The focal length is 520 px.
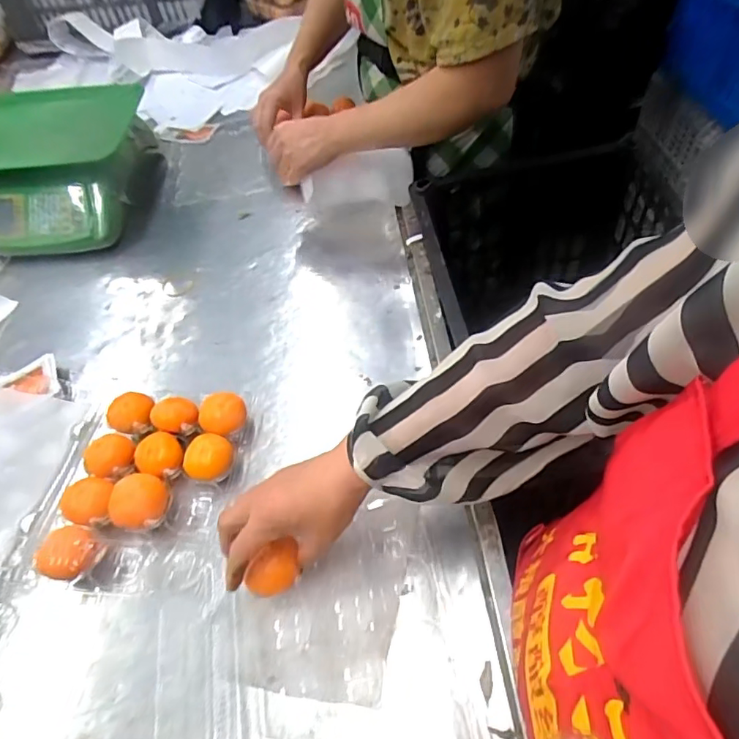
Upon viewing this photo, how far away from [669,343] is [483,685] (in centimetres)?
34.4

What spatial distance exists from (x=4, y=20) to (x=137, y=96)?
27.14 inches

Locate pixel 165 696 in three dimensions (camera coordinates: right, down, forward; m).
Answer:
(-0.173, 0.283, 0.468)

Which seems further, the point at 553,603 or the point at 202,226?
the point at 202,226

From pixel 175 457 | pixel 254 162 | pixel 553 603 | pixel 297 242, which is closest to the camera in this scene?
pixel 553 603

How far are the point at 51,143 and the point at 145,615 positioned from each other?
716mm

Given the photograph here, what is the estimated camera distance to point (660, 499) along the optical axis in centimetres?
22.3

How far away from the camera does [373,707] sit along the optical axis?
42.8 centimetres

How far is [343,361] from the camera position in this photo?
0.65 m

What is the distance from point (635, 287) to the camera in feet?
0.96

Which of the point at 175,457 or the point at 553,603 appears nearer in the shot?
the point at 553,603

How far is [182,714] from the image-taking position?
46.0cm

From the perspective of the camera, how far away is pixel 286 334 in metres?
0.70

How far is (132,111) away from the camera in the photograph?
898mm

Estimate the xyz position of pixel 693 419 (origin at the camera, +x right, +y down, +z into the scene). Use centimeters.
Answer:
(14.4, 2.2, 22.3)

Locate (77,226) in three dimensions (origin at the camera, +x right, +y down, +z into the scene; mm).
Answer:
(-433, -214, 819)

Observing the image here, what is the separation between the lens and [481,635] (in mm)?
451

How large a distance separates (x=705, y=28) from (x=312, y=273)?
4.286ft

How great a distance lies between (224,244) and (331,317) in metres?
0.24

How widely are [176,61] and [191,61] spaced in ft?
0.11

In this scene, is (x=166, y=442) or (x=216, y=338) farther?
(x=216, y=338)

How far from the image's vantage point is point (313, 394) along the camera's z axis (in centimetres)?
63.6

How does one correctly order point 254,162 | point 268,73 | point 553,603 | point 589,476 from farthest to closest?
point 268,73 > point 254,162 > point 589,476 > point 553,603
